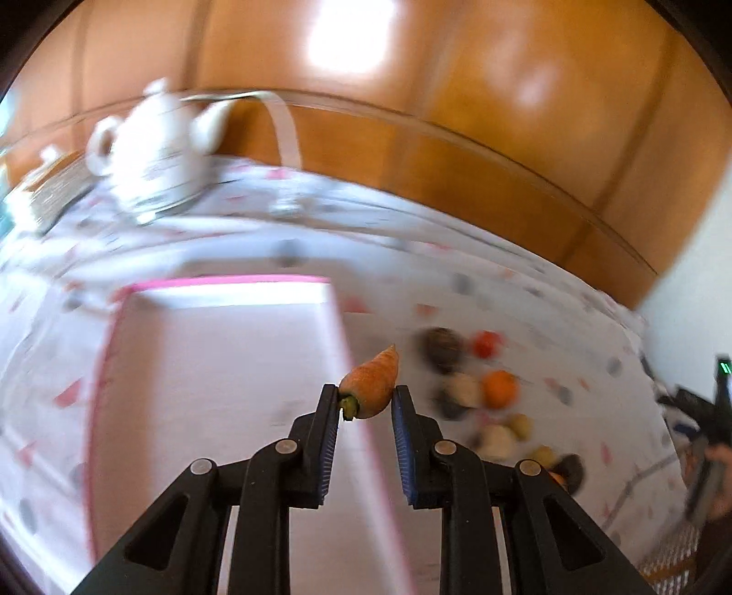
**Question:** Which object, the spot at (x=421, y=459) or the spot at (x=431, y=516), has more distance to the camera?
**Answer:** The more distant is the spot at (x=431, y=516).

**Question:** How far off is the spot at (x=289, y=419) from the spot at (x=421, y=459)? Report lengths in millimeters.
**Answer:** Estimated: 139 mm.

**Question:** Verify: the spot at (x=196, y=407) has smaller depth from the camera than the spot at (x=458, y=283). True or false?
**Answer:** true

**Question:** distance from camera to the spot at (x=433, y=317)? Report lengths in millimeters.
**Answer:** Roughly 305 mm from the viewpoint.

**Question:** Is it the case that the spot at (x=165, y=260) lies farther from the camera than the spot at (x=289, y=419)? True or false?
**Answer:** true

